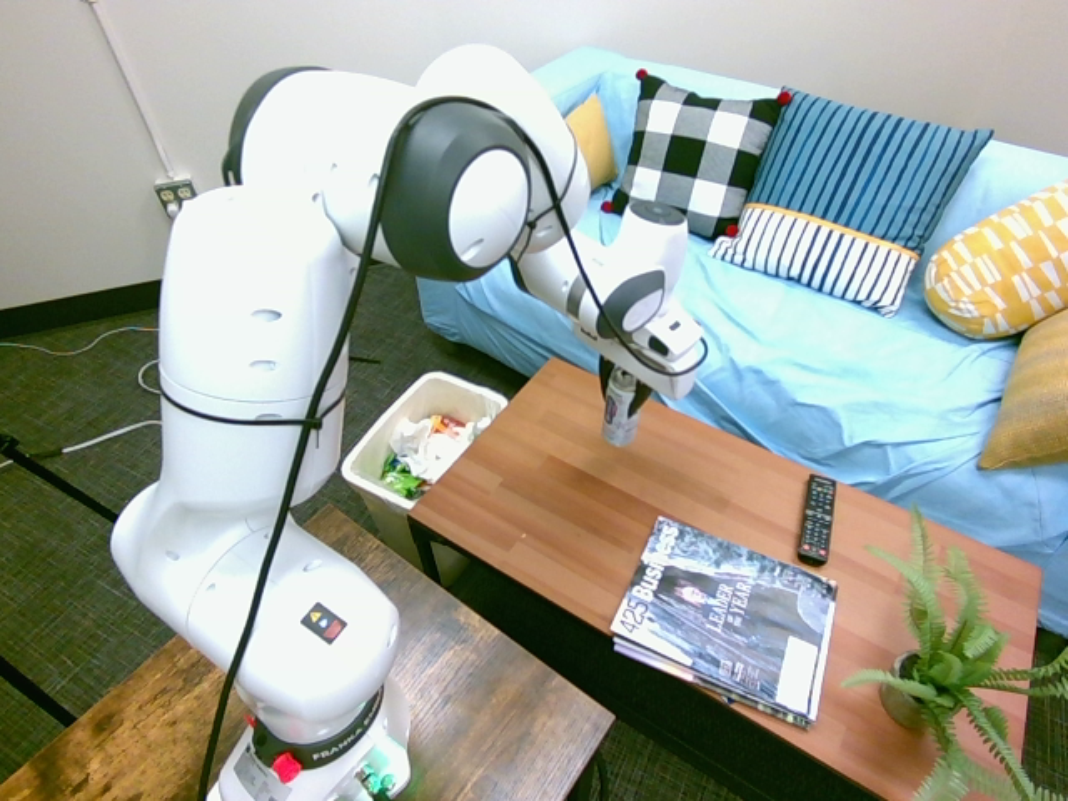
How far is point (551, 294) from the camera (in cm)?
78.5
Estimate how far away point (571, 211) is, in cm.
55.4
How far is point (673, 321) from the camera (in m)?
0.86
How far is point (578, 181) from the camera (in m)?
0.54
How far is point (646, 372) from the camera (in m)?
0.92
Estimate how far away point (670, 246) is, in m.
0.77
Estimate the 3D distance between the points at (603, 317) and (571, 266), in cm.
7.2
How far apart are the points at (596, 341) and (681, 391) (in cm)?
15.0
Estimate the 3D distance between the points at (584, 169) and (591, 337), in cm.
43.5
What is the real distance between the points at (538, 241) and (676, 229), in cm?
26.6
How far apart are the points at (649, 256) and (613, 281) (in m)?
0.06
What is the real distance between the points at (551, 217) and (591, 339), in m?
0.44
